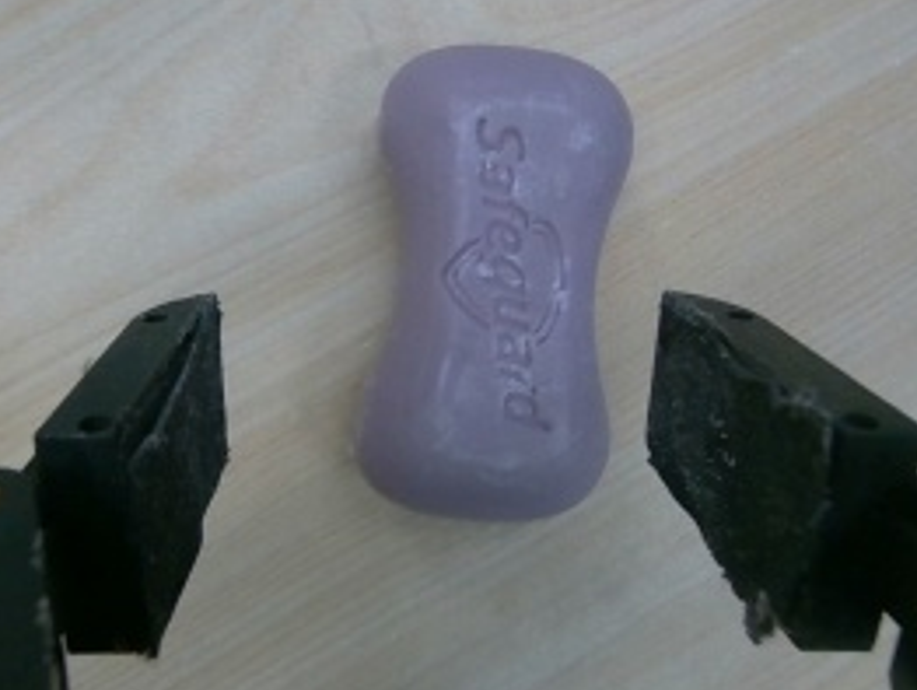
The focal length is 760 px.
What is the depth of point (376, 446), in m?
0.149
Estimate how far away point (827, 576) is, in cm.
7.1
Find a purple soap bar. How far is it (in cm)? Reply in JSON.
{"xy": [505, 124], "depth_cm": 14.7}
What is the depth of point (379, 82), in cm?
17.8
